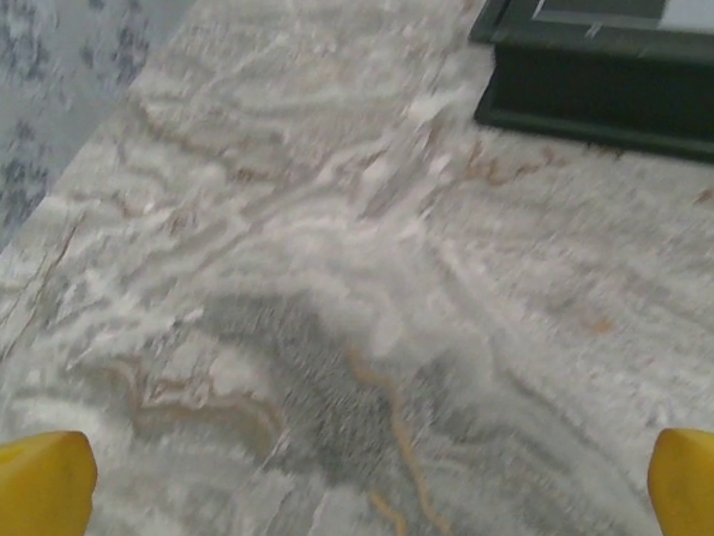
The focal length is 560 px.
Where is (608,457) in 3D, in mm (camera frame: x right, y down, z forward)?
(69, 52, 151)

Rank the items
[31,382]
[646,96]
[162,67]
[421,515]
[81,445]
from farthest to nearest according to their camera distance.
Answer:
[162,67]
[31,382]
[646,96]
[421,515]
[81,445]

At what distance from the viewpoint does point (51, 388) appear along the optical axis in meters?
0.201

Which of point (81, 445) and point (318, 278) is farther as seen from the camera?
point (318, 278)

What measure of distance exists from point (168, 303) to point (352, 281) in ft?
0.233

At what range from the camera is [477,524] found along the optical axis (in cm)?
14.9

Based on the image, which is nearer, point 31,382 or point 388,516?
point 388,516

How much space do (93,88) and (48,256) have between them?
0.498ft

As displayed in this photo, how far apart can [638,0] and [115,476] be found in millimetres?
235

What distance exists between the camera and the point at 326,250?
0.208 metres

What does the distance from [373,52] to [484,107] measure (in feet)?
0.235

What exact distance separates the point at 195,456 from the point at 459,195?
12.9cm

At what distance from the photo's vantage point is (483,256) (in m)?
0.192

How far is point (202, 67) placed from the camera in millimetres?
287

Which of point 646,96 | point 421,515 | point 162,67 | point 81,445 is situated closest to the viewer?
point 81,445

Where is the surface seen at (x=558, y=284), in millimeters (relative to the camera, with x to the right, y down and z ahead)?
(66, 5, 181)

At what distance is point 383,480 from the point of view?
160 millimetres

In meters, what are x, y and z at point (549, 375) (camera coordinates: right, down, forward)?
(0.058, 0.032, 0.166)

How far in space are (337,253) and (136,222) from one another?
94 millimetres

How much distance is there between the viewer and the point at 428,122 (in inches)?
9.13

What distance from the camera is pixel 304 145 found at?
0.240 m

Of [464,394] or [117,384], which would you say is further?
[117,384]

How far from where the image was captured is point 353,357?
0.182 meters
